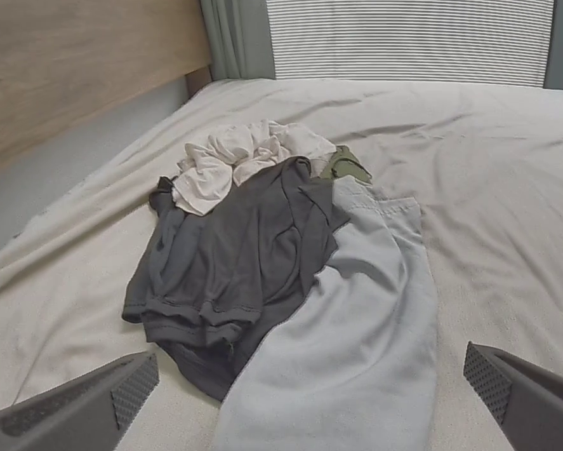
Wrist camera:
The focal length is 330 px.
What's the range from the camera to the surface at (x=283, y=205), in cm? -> I'd estimate 40.8 centimeters.
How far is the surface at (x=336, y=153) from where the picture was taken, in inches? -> 21.7 inches, roughly.
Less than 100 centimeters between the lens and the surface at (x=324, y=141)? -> Yep.
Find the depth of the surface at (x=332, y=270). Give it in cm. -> Somewhere near 32.1 centimeters.
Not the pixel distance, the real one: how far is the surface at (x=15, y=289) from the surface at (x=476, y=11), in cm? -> Straight line: 170.2 centimeters.
